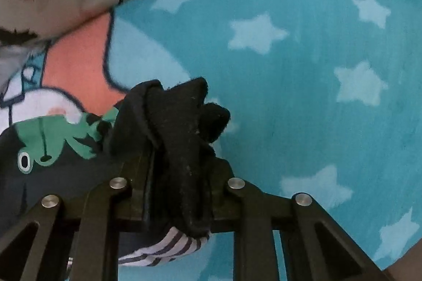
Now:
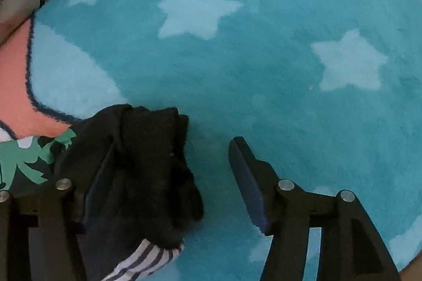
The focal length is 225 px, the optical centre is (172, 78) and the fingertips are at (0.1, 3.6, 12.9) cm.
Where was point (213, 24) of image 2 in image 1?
[267, 45]
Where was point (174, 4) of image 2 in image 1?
[240, 25]
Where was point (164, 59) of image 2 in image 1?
[230, 65]
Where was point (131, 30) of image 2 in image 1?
[205, 40]
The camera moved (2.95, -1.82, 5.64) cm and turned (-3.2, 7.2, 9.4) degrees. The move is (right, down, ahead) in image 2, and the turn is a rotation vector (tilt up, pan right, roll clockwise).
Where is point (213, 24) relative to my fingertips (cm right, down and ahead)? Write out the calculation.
Match in image 1: (267, 45)
Lens distortion: too large to triangulate
Estimated depth: about 15.0 cm
Right of the camera = (x - centre x) * depth / focal length = (213 - 172) * 15.0 / 225 = 2.7 cm
Down from the camera = (y - centre y) * depth / focal length = (24 - 78) * 15.0 / 225 = -3.6 cm
Offset = (right, down, depth) - fingertips = (2.7, -3.6, 15.0) - (0.1, 3.6, 12.9) = (2.6, -7.2, 2.1) cm
Between the fingers? no
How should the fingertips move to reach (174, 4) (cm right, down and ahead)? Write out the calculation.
Match in image 1: (240, 25)
Lens distortion: too large to triangulate
Estimated depth: about 16.5 cm
Right of the camera: about 0.1 cm
Down from the camera: about -5.7 cm
Offset = (right, down, depth) - fingertips = (0.1, -5.7, 16.5) - (0.1, 3.6, 12.9) = (0.0, -9.3, 3.6) cm
Between the fingers? no
